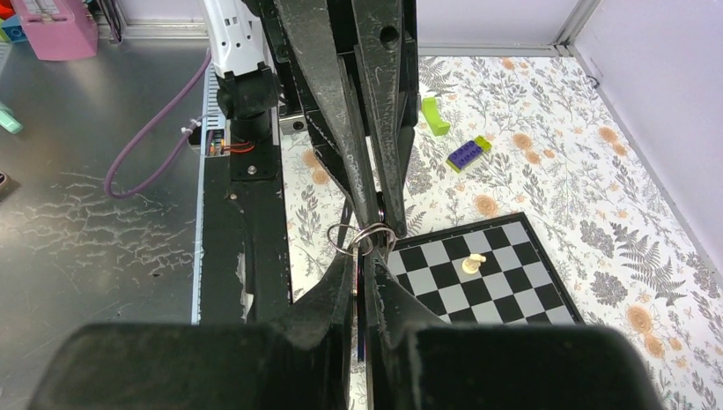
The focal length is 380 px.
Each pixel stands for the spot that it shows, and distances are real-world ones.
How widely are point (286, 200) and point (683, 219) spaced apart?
721mm

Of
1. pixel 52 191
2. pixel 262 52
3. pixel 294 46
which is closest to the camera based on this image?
pixel 294 46

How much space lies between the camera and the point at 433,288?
53.8 cm

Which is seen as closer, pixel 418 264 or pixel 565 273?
pixel 418 264

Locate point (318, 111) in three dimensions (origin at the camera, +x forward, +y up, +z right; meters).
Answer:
(0.188, 0.046, -0.021)

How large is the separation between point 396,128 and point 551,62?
0.883m

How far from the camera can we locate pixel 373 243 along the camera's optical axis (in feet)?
0.511

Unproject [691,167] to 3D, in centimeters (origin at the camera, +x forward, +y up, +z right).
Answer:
(69.2, 6.8, 60.5)

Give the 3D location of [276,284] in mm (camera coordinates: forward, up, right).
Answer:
(531, -111, -120)

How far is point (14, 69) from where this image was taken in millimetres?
662

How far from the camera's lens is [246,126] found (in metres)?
0.618

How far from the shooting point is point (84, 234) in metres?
0.529

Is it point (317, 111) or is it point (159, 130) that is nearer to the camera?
point (317, 111)

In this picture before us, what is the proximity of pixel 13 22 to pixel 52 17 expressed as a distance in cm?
11.5

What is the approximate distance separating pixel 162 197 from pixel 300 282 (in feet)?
0.820

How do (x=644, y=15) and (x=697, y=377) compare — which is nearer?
(x=697, y=377)

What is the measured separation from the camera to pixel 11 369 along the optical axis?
1.443 ft

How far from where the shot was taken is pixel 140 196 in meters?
0.570

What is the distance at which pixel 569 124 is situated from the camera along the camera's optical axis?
0.778 m

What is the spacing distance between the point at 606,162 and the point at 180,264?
77.6cm

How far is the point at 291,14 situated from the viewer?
149 mm

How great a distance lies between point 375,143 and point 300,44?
0.049 meters

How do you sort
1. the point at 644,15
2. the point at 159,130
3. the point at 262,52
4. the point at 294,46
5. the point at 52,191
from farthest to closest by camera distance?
the point at 644,15
the point at 159,130
the point at 52,191
the point at 262,52
the point at 294,46
